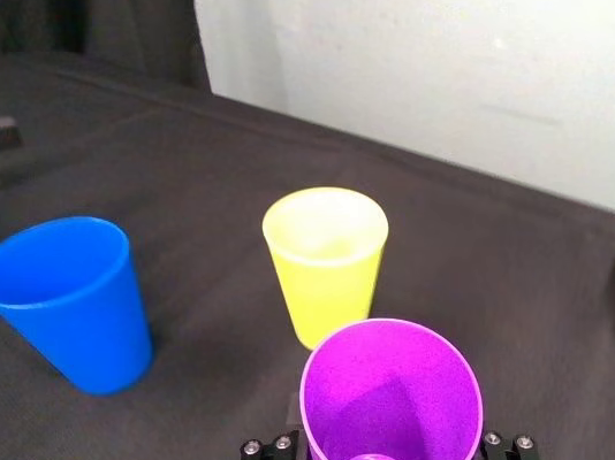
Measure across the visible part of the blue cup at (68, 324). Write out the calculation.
True size ≈ 9.2 cm
Edges: (44, 223), (84, 391)
Size in the image = √((84 − 44)² + (391 − 223)²) = 173 px
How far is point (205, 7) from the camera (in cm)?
85.5
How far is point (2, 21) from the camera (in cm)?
65.0
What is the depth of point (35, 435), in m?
0.231
